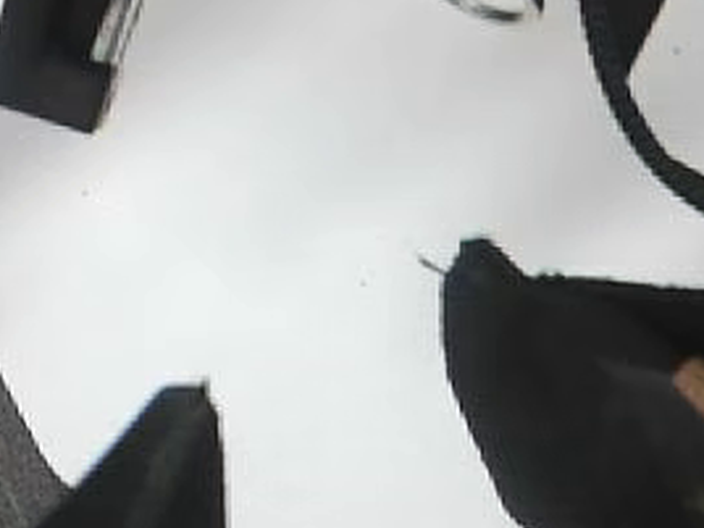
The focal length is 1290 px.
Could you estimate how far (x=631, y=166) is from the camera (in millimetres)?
368

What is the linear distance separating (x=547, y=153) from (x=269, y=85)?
3.96 inches

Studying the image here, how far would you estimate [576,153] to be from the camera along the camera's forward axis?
377 millimetres

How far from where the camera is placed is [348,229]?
1.309ft

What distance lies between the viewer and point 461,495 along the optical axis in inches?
14.15

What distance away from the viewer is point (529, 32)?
39.5 cm

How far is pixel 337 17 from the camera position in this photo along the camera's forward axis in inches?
16.70

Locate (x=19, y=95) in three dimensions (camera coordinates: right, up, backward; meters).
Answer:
(-0.052, 0.027, -0.206)

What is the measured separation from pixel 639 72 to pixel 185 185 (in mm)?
152

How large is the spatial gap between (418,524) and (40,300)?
6.05 inches

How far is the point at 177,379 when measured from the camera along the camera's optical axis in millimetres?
406

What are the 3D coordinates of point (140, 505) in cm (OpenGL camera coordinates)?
(-1.5, -1.7, -9.5)

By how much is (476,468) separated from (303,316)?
2.91 inches

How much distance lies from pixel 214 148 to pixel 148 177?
25 mm

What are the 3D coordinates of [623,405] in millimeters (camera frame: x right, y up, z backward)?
(23, -12, -111)

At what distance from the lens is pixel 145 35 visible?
0.452 meters

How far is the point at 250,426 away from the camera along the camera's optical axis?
39.1cm

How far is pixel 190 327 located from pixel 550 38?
144 mm
